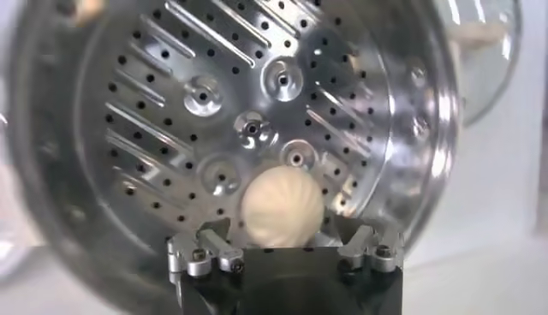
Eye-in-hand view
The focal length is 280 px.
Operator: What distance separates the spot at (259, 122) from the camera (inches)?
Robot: Depth: 9.9 inches.
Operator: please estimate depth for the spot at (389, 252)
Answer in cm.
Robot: Looks like 15.1 centimetres.
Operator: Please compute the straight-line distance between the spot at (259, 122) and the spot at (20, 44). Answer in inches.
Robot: Around 6.3 inches.
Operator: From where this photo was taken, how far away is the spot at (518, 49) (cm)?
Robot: I'd say 47.5 centimetres.
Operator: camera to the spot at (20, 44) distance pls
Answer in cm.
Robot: The spot at (20, 44) sits about 14.8 centimetres away.
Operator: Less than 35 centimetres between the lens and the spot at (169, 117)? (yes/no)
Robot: Yes.
